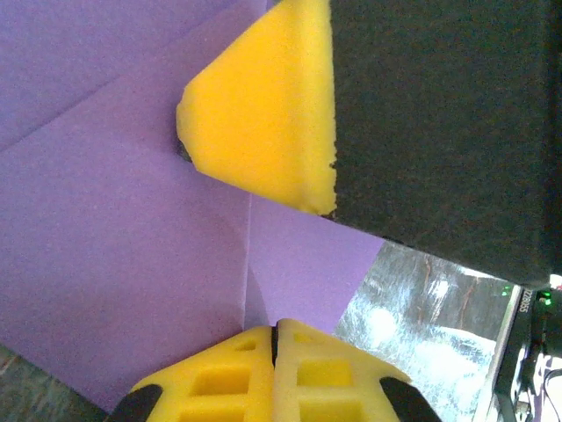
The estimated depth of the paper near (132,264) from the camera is 3 inches.
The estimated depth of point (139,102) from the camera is 3 inches.
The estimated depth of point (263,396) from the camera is 2 inches.
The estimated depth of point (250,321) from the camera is 4 inches.
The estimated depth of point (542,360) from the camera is 12 inches.
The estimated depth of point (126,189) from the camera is 3 inches.
